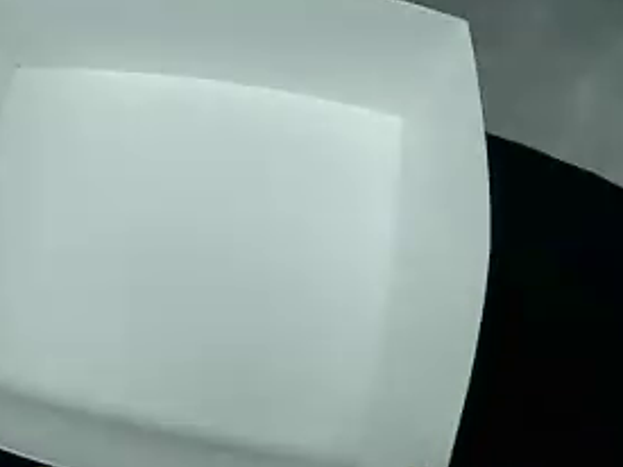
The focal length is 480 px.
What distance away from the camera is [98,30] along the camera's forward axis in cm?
33.0

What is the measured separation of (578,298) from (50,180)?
484 millimetres

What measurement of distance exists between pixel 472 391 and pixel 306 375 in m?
0.141

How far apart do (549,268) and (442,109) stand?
0.191m

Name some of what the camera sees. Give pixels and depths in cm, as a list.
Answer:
- big plain white cardboard box (189, 230): 35.9 cm

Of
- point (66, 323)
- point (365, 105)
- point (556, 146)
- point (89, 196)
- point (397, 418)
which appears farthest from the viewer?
point (556, 146)

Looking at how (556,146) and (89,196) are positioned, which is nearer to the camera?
(89,196)

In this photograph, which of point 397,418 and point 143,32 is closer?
point 397,418

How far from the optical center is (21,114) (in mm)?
364

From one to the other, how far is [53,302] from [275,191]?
7.72 inches

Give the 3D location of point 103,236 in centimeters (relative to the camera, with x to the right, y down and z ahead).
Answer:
(-16.1, 0.0, 34.8)

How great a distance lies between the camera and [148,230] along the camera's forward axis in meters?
0.355

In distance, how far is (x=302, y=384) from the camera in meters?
0.343

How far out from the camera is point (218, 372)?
0.336 metres

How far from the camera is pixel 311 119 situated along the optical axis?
400mm

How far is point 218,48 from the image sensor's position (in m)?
0.352

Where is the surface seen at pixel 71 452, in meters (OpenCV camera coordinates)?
(-0.126, 0.115, 0.212)

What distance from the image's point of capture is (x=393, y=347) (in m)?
0.332
